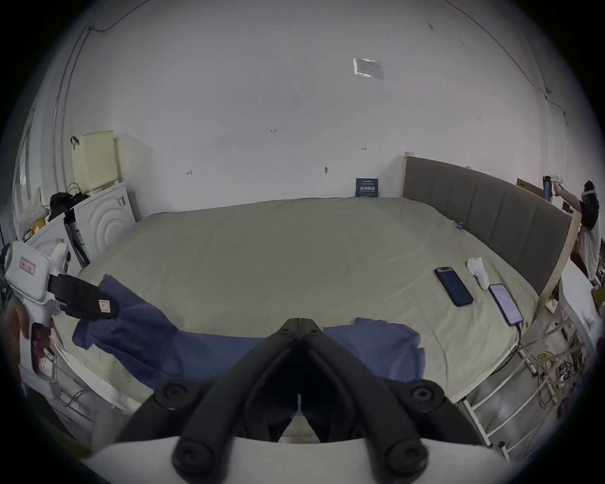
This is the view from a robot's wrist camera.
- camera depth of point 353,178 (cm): 119
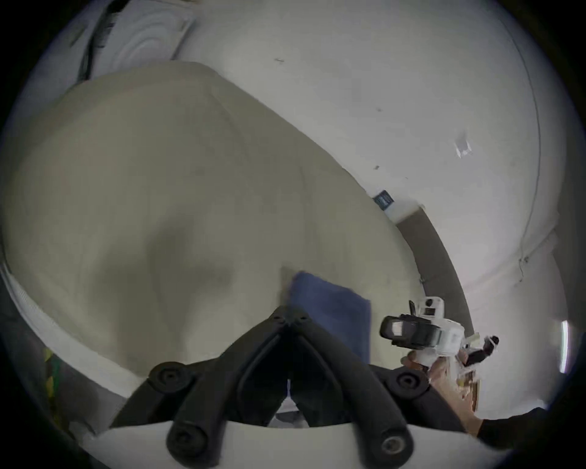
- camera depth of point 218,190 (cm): 28
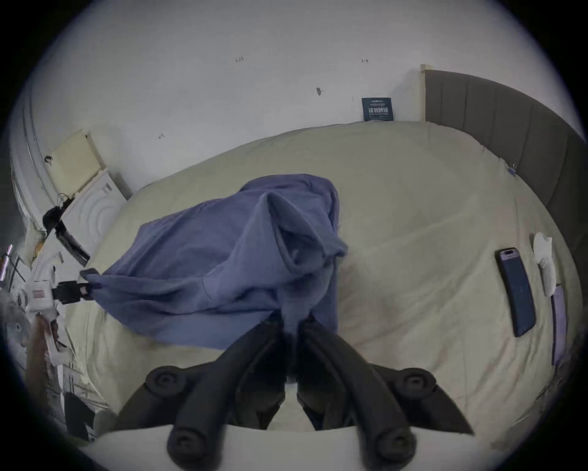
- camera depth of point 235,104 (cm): 70
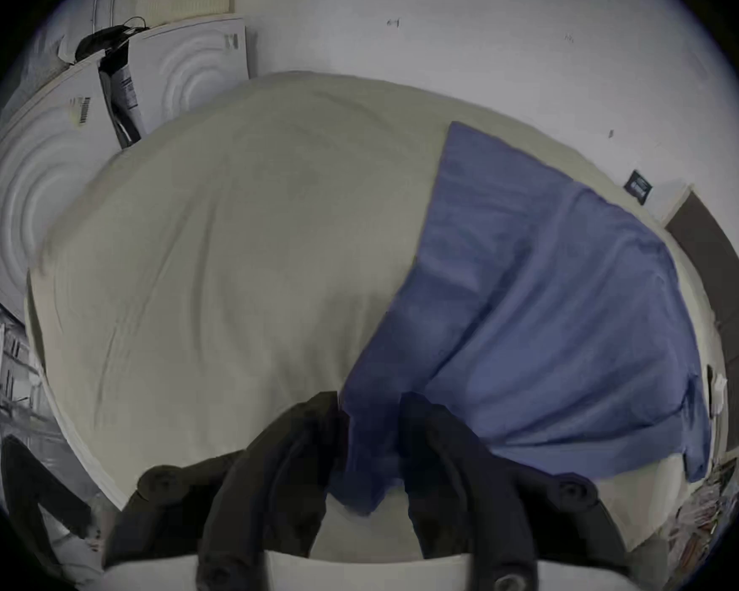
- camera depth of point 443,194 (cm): 21
